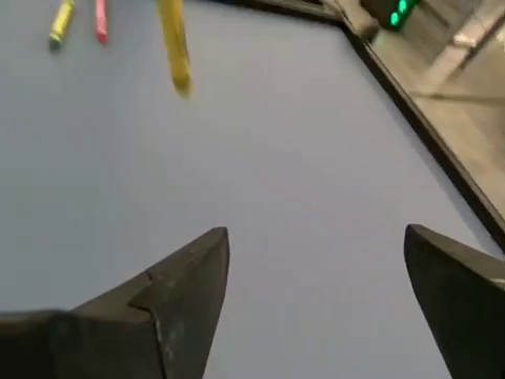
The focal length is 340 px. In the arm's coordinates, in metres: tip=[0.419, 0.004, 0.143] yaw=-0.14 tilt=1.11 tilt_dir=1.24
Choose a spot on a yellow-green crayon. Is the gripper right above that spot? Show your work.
Yellow-green crayon: pixel (61, 30)
Where the gripper would land: (218, 363)
Offset right in the image: about -0.200 m
Offset up in the image: about 0.284 m
Image right, in the arm's axes = (cos(yaw), sin(yaw)) = (cos(-0.14), sin(-0.14)) = (0.990, -0.140)
Image up, in the arm's axes = (-sin(yaw), cos(yaw)) = (0.140, 0.990)
Move = offset right * image right + offset up * image up = -0.200 * (0.990, -0.140) + 0.284 * (0.140, 0.990) = (-0.158, 0.309) m
New position = tip + move = (0.419, 0.004) + (-0.158, 0.309) = (0.261, 0.313) m
Distance to move = sqrt((-0.158)^2 + 0.309^2) = 0.347 m
Lined up (within 0.02 m)? 0.347 >= 0.02, so no
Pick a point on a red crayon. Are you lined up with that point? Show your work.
Red crayon: pixel (103, 21)
Where the gripper would land: (218, 363)
Offset right in the image: about -0.172 m
Offset up in the image: about 0.321 m
Image right, in the arm's axes = (cos(yaw), sin(yaw)) = (cos(-0.14), sin(-0.14)) = (0.990, -0.140)
Image up, in the arm's axes = (-sin(yaw), cos(yaw)) = (0.140, 0.990)
Move = offset right * image right + offset up * image up = -0.172 * (0.990, -0.140) + 0.321 * (0.140, 0.990) = (-0.125, 0.342) m
New position = tip + move = (0.419, 0.004) + (-0.125, 0.342) = (0.294, 0.346) m
Distance to move = sqrt((-0.125)^2 + 0.342^2) = 0.364 m
Lined up (within 0.02 m)? 0.364 >= 0.02, so no
